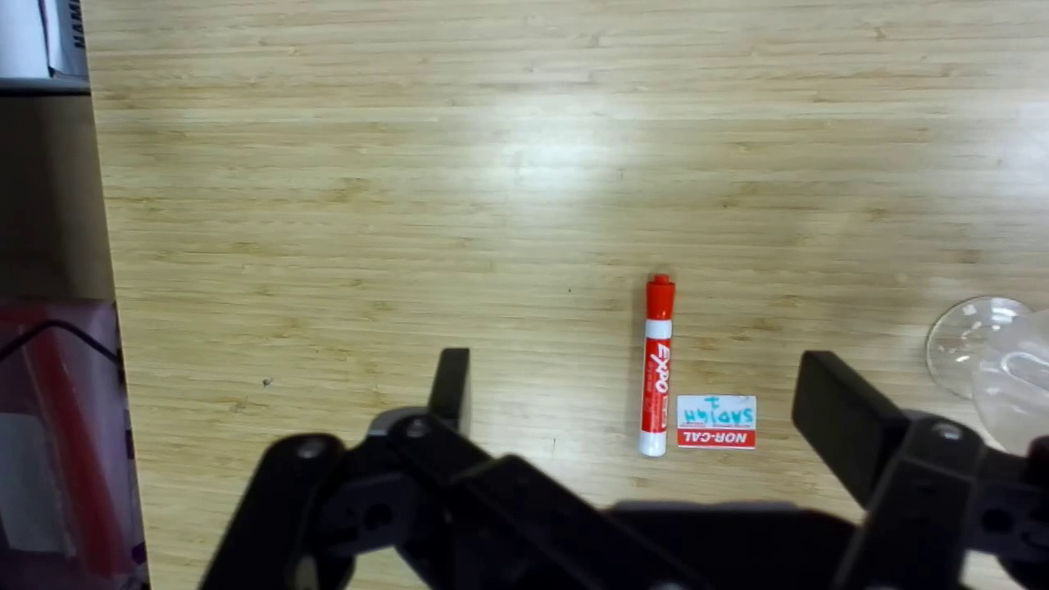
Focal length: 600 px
To fit around the small red-and-white label located at (717,422), the fingers should spread 5.2 cm.
Measured in 3D, the distance from the light-wood table located at (327,205) to the red marker located at (656,384) is 25.7 cm.
